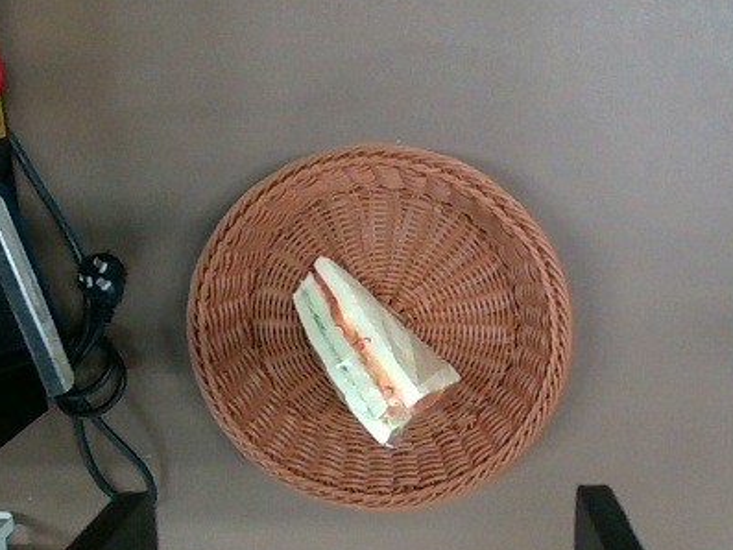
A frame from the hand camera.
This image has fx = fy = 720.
<question>Work out how far the surface at (x=455, y=263) is from the camera's viewpoint. (Unit: centimeters)</question>
<answer>Its depth is about 57.1cm.</answer>
<question>Compute the depth of the round reddish-brown wicker basket near (x=492, y=248) in camera coordinates. (Unit: centimeters)</question>
<answer>Roughly 56.5cm from the viewpoint.</answer>
<question>Compare the sandwich near (x=372, y=355) with the surface at (x=353, y=532): which one is closer to the camera?</question>
<answer>The sandwich near (x=372, y=355) is nearer.</answer>
<question>Say the depth of the surface at (x=253, y=187). (Unit: centimeters)</question>
<answer>53.6cm or so.</answer>
